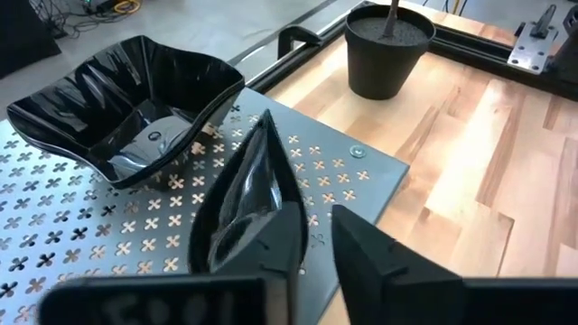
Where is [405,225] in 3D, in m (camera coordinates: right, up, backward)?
(0.126, -0.066, -0.322)

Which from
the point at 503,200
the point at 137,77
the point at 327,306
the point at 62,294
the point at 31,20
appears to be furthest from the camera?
the point at 31,20

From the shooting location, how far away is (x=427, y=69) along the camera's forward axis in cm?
52.5

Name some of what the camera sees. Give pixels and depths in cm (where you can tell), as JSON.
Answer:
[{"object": "square wavy plate", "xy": [136, 100], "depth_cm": 18.4}, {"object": "leaf-shaped plate", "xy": [245, 199]}]

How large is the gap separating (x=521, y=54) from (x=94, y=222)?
0.648 m

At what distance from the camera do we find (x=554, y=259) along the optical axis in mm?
296

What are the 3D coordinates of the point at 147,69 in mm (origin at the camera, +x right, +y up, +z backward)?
(-89, 59, -180)

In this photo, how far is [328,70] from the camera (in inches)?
20.63

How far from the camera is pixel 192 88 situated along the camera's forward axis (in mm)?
179

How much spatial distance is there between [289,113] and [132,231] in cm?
11.8

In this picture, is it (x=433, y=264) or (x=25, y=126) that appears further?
(x=25, y=126)

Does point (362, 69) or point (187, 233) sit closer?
point (187, 233)

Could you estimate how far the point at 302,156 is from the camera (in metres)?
0.175

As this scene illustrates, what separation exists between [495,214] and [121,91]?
383 millimetres

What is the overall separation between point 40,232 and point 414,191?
34.3 centimetres

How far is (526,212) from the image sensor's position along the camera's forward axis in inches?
13.07

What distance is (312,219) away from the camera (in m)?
0.147

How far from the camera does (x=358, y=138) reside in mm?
410
